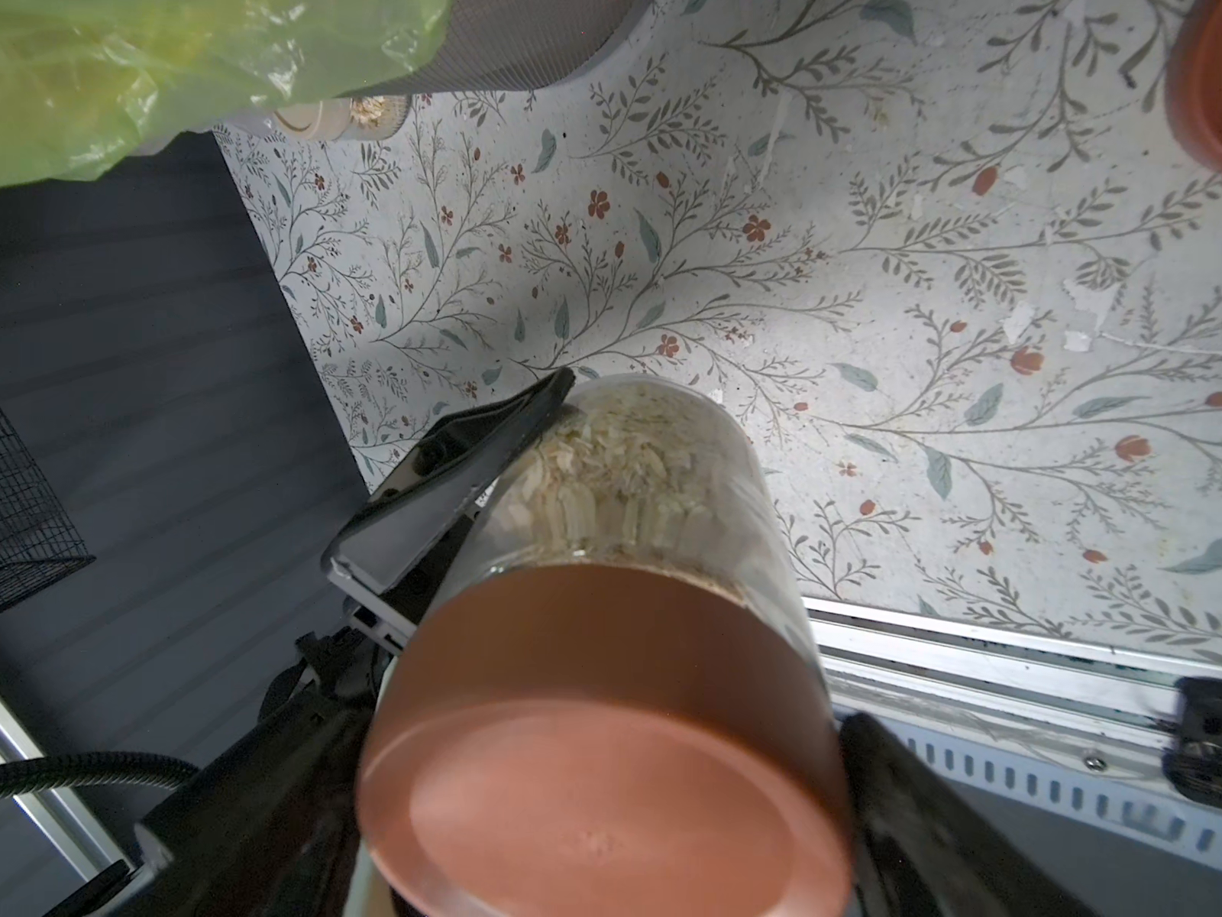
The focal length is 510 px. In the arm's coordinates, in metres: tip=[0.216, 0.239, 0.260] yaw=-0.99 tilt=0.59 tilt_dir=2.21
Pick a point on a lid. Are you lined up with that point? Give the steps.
Lid: pixel (602, 753)
Where the gripper would land: (611, 743)
Error right in the picture: about 0.008 m
Error up in the picture: about 0.023 m
Picture right, in the arm's axes = (cos(yaw), sin(yaw)) = (cos(-0.99), sin(-0.99)) = (0.549, -0.836)
Picture up, in the arm's axes = (-sin(yaw), cos(yaw)) = (0.836, 0.549)
Move = error right * picture right + error up * picture up = 0.008 * (0.549, -0.836) + 0.023 * (0.836, 0.549) = (0.024, 0.006) m
Goal = tip + move = (0.216, 0.239) + (0.024, 0.006) = (0.240, 0.245) m
Length of the move = sqrt(0.024^2 + 0.006^2) = 0.025 m
Lined up (within 0.02 m)? 0.025 >= 0.02, so no
